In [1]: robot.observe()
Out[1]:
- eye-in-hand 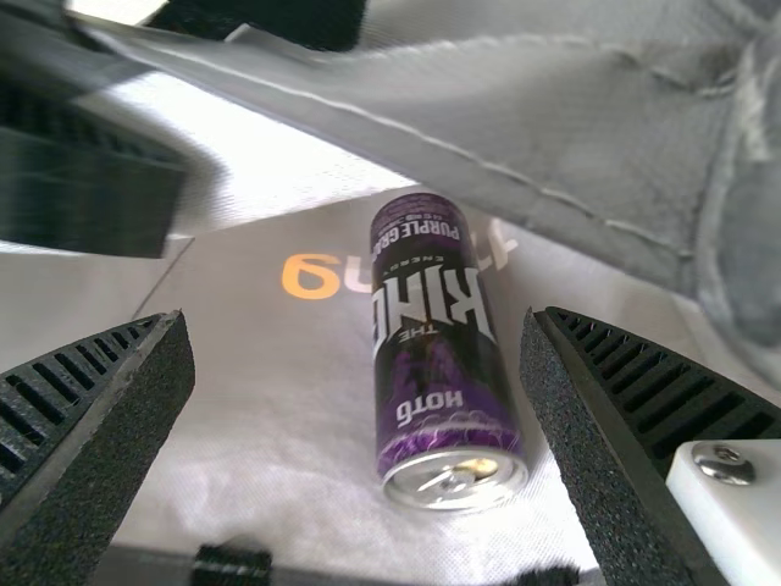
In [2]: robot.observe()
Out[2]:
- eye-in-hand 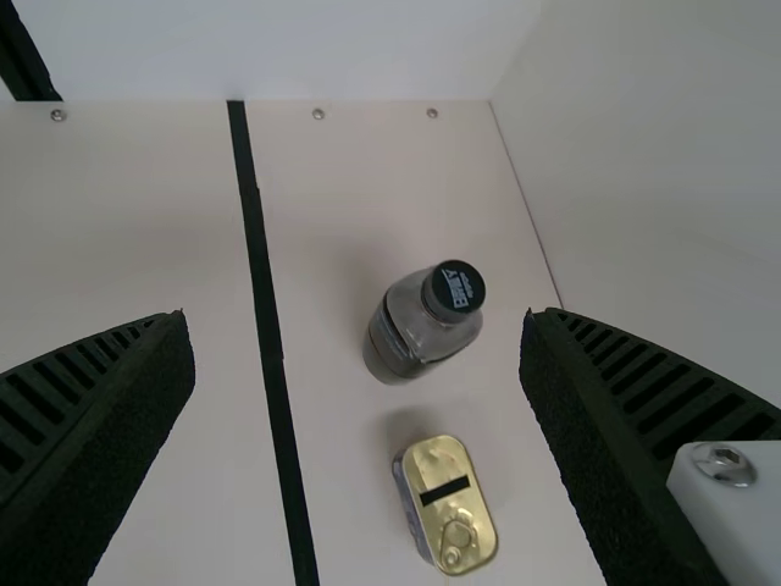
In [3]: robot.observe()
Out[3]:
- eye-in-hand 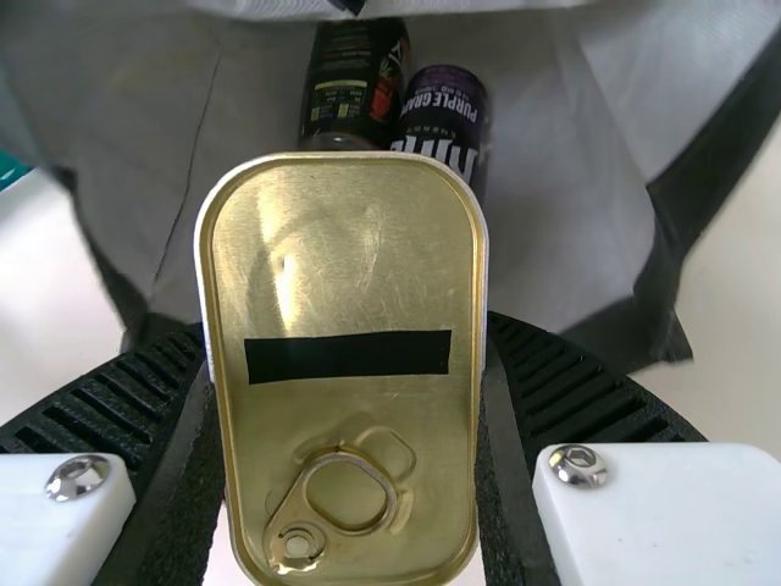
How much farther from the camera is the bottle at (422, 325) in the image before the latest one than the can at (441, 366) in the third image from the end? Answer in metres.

0.124 m

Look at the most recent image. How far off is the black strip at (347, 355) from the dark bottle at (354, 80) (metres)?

0.252 m

